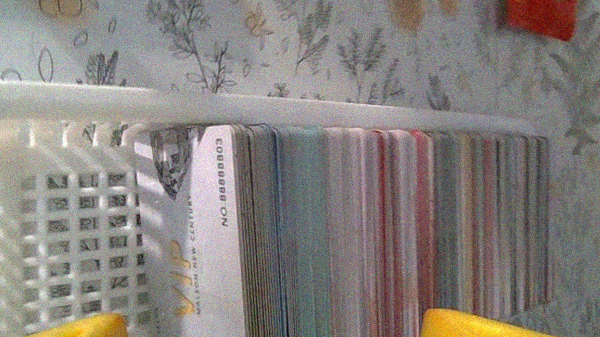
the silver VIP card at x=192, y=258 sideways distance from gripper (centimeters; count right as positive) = -2.5
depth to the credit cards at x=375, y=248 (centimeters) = 14.4
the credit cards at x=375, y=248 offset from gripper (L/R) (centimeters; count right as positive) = +3.5
